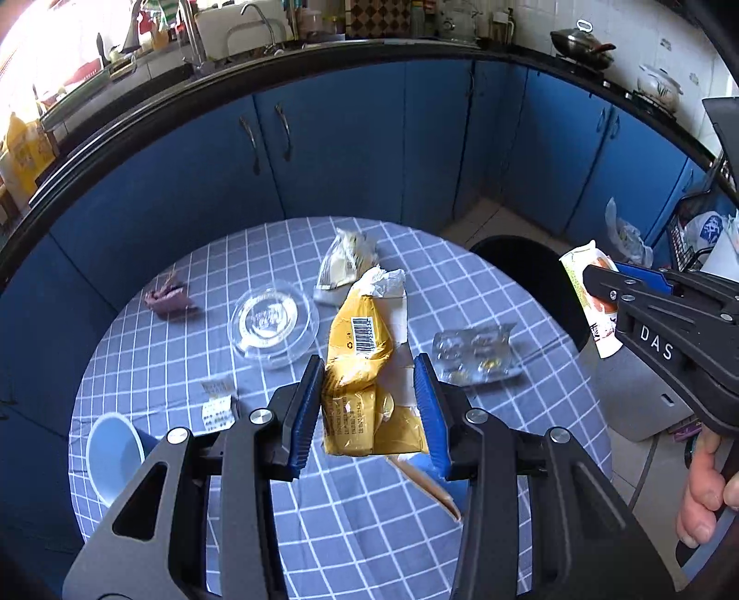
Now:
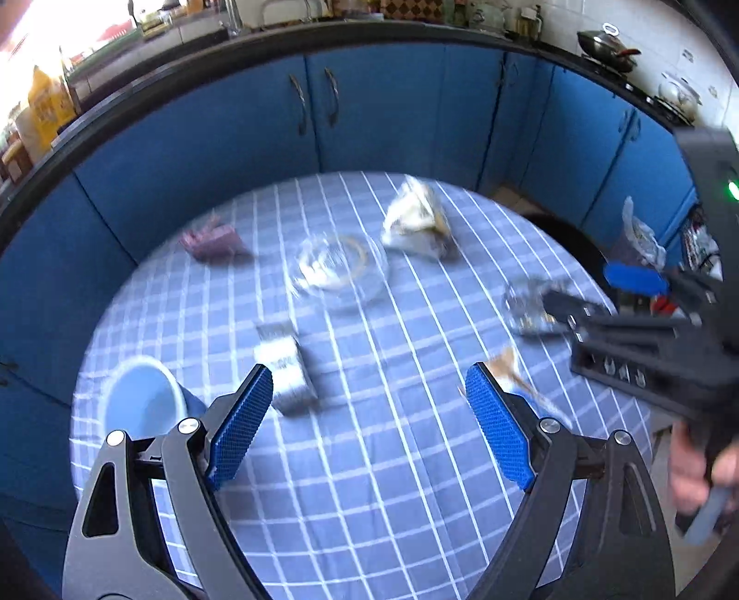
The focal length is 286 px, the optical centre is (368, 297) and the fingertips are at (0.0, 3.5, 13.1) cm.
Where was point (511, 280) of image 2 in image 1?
[446, 329]
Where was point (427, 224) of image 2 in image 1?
[351, 278]
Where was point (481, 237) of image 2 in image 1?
[419, 281]
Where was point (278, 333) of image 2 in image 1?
[221, 389]
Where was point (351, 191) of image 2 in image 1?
[294, 241]
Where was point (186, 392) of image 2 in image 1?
[149, 442]
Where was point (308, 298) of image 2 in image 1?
[245, 357]
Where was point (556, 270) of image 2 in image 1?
[503, 310]
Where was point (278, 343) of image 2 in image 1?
[222, 399]
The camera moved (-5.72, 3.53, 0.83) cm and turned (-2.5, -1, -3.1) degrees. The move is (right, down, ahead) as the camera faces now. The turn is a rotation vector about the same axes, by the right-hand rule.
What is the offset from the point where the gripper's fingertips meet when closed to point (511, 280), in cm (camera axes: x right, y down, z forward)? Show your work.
In image 1: (446, 329)
Lens distortion: too large to triangulate
Depth by eye: about 22.0 cm
Right of the camera: about 12.1 cm
Down from the camera: about -1.4 cm
Offset = (right, down, depth) - fingertips = (12.1, -1.4, 22.0) - (0.0, 3.5, 13.1) = (12.1, -4.9, 8.9) cm
Between the fingers? no
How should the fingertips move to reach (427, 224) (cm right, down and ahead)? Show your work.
In image 1: (351, 278)
Lens distortion: small
With the camera's turn undone = (351, 278) rotated by (2.5, 1, 3.1) degrees = (357, 265)
Shift in x = 357 - 427 = -70 px
Pixels from centre = 357 - 368 = -11 px
Depth = (focal length * move right - pixels from centre * move ahead) / shift = (286 * (-5.72) - (-11) * 0.83) / (-70) = (-1635.92 - (-9.13)) / (-70) = -1626.79 / (-70) = 23.2 cm
Right of the camera: about 5.0 cm
Down from the camera: about -6.2 cm
Offset = (right, down, depth) - fingertips = (5.0, -6.2, 23.2) - (0.0, 3.5, 13.1) = (5.0, -9.7, 10.1) cm
Between the fingers? no
